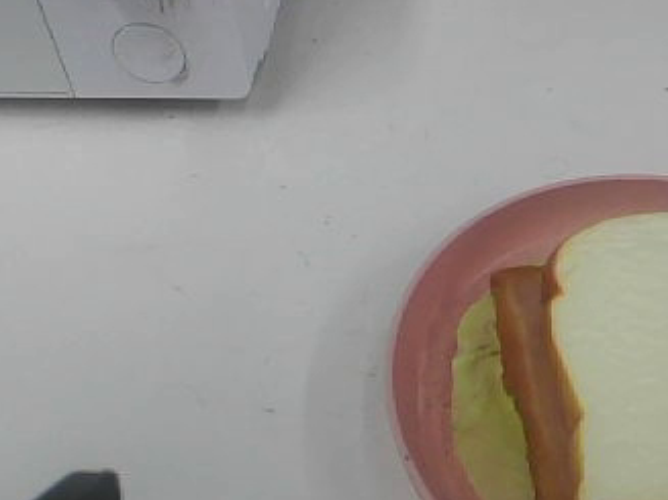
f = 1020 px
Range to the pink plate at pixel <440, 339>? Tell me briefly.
Depth: 422 millimeters.
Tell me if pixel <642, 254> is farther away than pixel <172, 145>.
no
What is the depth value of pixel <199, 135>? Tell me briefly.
Its depth is about 547 millimeters.
